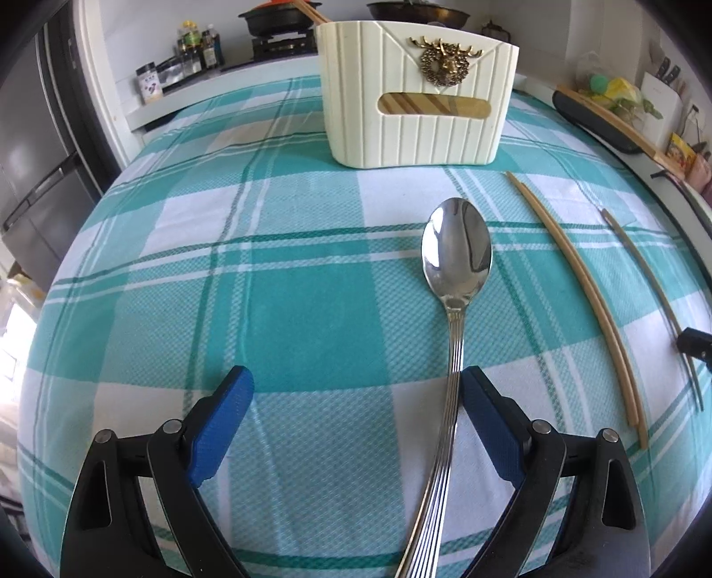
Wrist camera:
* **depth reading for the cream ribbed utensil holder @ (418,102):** 16.1 cm
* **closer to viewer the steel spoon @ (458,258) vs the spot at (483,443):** the spot at (483,443)
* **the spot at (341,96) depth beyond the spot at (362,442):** 6.0 cm
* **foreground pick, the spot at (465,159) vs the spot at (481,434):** the spot at (481,434)
